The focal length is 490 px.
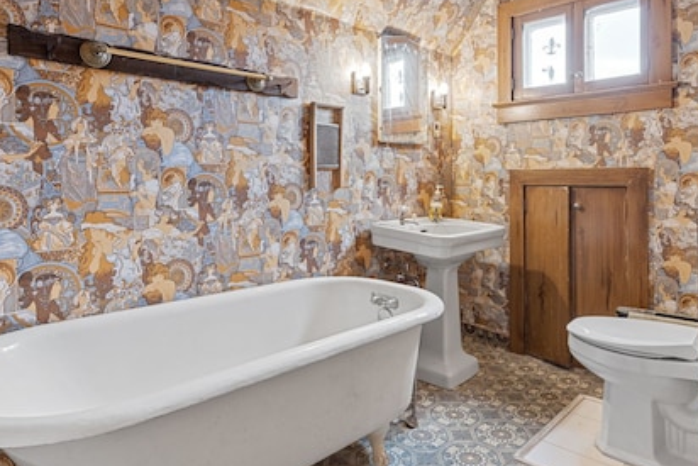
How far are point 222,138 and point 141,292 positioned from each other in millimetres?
806

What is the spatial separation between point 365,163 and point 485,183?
0.93 m

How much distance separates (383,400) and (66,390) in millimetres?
1167

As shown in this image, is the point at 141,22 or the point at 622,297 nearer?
the point at 141,22

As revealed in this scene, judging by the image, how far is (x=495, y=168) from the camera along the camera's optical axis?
335 cm

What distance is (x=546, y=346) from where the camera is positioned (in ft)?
10.4

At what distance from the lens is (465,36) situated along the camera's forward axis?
3.44m

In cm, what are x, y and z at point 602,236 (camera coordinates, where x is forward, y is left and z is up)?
(289, -153, -1)

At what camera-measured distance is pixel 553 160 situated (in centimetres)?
304

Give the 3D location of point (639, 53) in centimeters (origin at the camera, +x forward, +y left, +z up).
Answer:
(266, -168, 104)

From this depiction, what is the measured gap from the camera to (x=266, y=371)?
149 centimetres

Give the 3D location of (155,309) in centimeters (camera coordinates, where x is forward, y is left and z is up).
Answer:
(213, 82, -31)

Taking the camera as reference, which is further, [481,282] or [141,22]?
[481,282]

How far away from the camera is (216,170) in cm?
240

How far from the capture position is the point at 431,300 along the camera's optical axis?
2.11 metres

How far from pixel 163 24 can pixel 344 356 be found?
1.65 meters

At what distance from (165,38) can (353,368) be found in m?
1.66

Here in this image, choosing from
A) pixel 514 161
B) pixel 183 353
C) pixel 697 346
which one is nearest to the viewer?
pixel 697 346

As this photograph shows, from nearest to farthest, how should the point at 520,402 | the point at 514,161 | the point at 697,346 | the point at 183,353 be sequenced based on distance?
the point at 697,346 → the point at 183,353 → the point at 520,402 → the point at 514,161

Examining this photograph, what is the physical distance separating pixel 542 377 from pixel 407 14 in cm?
242

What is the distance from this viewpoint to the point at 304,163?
277 cm

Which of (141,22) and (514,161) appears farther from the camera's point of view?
(514,161)

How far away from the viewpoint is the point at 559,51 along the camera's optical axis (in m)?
2.99
